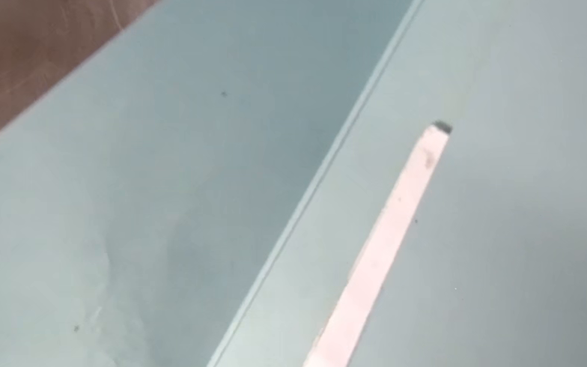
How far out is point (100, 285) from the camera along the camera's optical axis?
0.449 ft

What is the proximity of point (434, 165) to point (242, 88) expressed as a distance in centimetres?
5.6

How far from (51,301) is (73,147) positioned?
0.131 ft

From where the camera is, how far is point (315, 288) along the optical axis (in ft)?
0.357

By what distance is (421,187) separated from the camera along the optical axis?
9.7 centimetres

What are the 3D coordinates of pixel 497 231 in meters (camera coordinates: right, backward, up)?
(0.038, -0.087, -0.008)

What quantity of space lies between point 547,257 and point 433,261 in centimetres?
2.2

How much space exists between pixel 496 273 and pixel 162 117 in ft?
0.313

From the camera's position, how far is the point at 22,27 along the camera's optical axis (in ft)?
0.621

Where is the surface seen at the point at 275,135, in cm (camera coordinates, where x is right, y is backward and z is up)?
(-0.3, -12.1, 1.0)

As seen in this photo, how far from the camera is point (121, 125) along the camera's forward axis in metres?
0.154

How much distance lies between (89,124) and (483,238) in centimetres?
11.5

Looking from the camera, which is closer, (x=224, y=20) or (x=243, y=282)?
(x=243, y=282)

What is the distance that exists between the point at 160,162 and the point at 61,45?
0.189ft

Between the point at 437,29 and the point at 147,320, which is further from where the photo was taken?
the point at 147,320

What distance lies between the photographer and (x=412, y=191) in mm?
98

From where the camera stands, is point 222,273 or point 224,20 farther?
point 224,20

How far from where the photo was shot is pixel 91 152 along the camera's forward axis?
0.505ft

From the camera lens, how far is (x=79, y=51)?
0.167m

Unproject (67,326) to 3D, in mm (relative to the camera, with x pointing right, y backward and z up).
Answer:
(-54, -137, -34)

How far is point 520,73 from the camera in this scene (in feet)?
0.292
